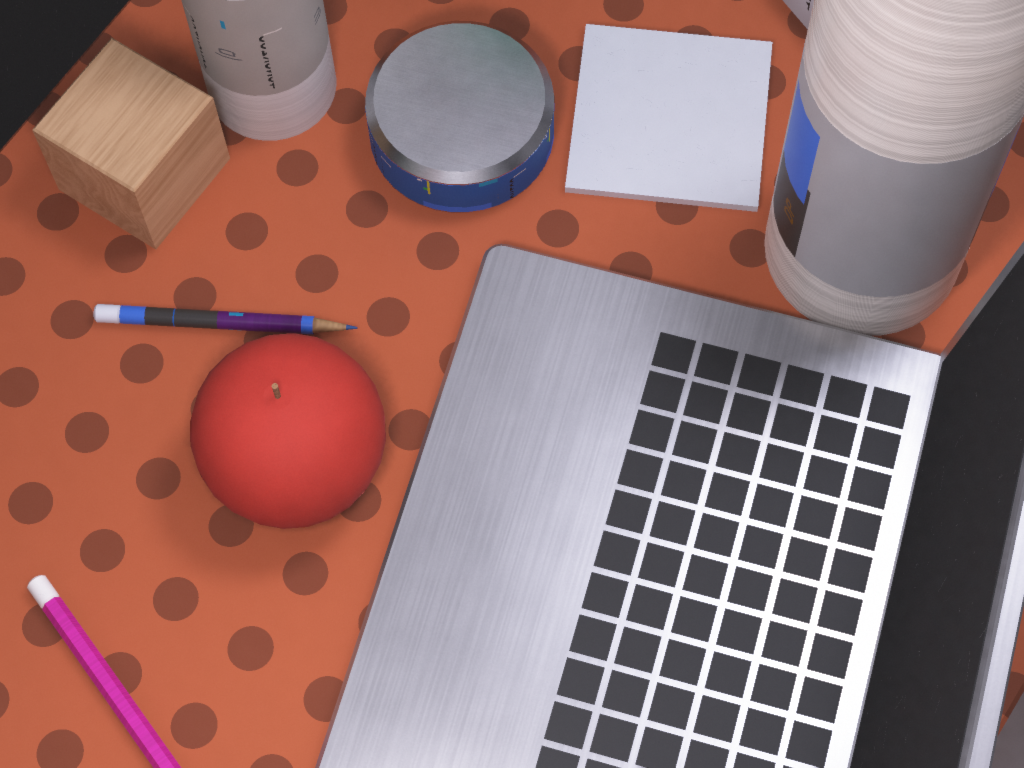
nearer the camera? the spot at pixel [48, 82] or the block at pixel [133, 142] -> The block at pixel [133, 142]
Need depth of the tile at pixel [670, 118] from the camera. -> 96.0 centimeters
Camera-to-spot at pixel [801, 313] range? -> 92.5 centimeters
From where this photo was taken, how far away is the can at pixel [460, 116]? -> 92.7 centimeters
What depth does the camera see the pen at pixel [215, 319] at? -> 92.0 centimeters
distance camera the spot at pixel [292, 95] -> 93.4 centimeters
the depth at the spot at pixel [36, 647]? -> 87.0 centimeters
